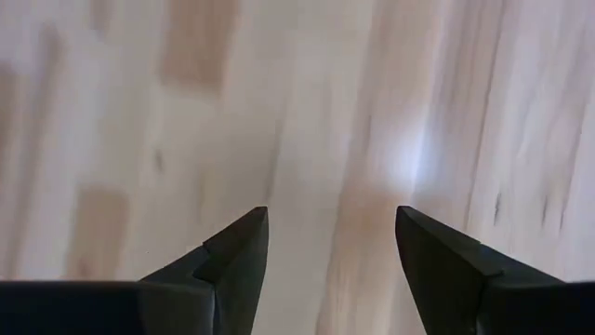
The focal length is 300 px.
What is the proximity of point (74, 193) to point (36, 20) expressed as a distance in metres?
0.126

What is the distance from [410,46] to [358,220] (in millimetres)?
113

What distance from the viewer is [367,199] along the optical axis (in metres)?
0.186

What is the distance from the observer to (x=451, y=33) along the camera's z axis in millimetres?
184

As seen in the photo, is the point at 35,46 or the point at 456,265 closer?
the point at 456,265

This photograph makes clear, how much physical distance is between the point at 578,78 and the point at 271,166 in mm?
190

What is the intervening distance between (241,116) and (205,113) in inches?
0.95

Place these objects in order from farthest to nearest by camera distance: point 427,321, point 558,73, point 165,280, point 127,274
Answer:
1. point 127,274
2. point 558,73
3. point 427,321
4. point 165,280

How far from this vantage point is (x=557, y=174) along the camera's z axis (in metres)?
0.175

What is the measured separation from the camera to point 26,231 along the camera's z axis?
0.210 metres

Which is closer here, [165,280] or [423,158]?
[165,280]

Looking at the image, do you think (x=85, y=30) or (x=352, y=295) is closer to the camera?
(x=352, y=295)

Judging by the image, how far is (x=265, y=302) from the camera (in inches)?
7.52

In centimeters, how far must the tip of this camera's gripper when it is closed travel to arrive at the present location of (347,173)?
8.3

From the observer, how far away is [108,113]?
20.6 cm

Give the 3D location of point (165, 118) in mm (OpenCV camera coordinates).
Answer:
(-91, -34, 201)

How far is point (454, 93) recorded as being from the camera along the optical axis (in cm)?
18.3

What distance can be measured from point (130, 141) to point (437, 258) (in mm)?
202

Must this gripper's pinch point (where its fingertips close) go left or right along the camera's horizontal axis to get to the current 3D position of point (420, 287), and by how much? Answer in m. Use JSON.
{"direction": "right", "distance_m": 0.024}

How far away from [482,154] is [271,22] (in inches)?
6.13

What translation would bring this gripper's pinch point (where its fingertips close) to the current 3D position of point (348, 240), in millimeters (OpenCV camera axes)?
(18, 26, 78)

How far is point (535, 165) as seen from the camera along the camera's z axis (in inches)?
6.96

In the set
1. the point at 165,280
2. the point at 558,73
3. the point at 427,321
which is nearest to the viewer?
the point at 165,280

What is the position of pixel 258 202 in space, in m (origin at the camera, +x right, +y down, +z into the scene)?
(-0.027, 0.021, 0.193)

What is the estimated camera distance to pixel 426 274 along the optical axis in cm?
8.2

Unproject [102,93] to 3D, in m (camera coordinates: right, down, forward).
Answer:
(-0.138, -0.053, 0.207)

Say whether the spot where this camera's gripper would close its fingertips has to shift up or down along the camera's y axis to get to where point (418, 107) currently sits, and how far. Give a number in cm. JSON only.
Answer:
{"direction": "up", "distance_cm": 5.7}
